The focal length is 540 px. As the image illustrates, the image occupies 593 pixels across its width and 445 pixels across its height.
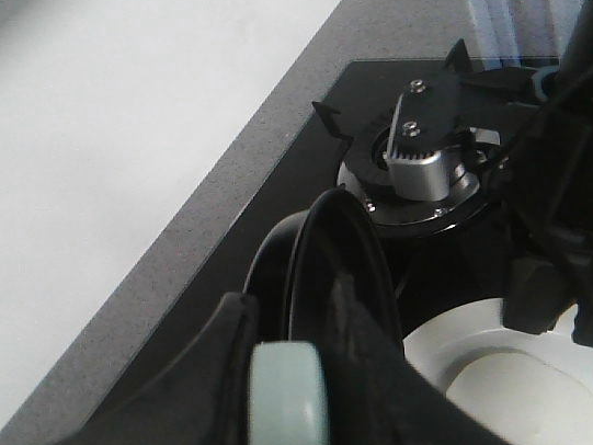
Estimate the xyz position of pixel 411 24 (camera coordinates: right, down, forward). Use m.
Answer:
(0.149, -0.256, 0.694)

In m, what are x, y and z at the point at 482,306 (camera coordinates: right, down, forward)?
(0.112, 0.050, 0.324)

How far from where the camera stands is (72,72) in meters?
0.523

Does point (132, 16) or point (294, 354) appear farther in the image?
point (132, 16)

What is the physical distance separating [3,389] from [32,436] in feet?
0.178

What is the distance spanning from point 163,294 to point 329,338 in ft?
1.621

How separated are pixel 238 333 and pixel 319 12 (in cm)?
75.1

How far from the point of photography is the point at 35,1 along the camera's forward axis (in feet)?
1.594

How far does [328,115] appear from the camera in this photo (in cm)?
60.8

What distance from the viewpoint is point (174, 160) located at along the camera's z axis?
25.02 inches

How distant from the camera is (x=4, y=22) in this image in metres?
0.470

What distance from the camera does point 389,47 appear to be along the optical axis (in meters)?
0.682

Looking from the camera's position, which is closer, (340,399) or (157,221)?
(340,399)

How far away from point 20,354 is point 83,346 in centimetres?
6.2

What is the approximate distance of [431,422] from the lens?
7.2 cm

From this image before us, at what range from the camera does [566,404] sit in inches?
11.73

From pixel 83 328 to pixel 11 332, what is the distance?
77mm

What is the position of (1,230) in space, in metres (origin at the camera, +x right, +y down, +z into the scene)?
(-0.272, 0.007, 0.502)

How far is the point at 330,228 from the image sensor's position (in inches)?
9.16

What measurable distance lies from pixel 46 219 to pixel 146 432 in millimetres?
520

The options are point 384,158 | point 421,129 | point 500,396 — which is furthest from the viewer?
point 384,158

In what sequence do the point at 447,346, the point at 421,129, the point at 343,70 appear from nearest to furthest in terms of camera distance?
1. the point at 421,129
2. the point at 447,346
3. the point at 343,70

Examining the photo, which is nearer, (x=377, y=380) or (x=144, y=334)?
(x=377, y=380)
